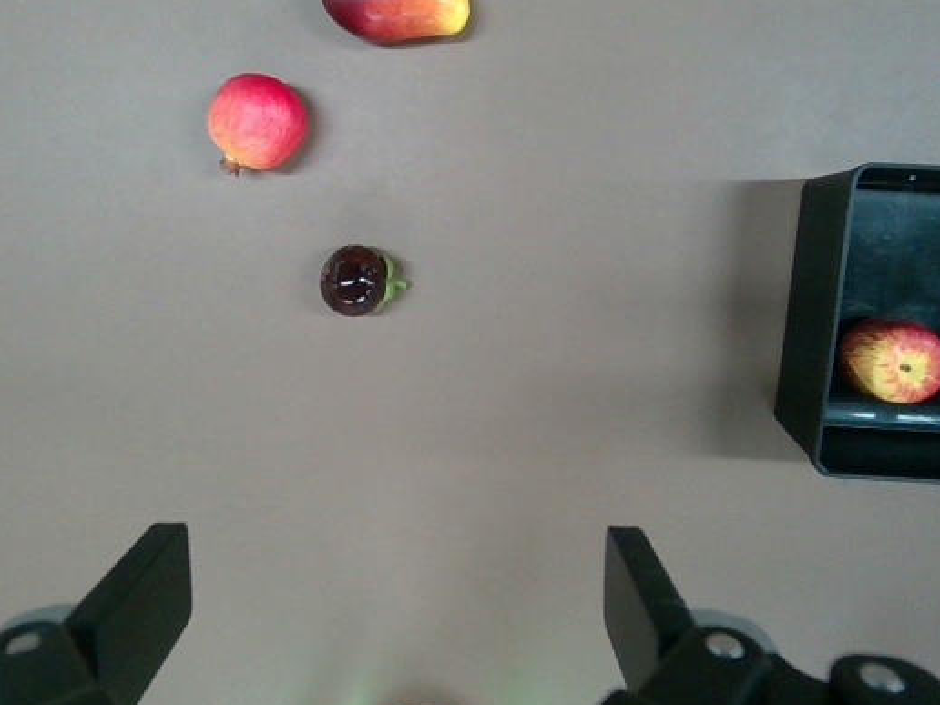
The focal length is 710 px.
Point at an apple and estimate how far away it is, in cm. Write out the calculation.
Location: (895, 361)
Edges: (896, 321), (896, 403)
Size in the image = 403 − 321 = 82 px
Real size ≈ 6.7 cm
Depth = focal length × real size ÷ size in the image = 710 × 6.7 ÷ 82 = 58.0 cm
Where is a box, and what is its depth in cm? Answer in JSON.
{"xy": [817, 310], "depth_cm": 56.0}
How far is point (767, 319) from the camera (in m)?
0.632
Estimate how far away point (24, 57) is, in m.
0.634
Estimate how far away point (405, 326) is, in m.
0.651
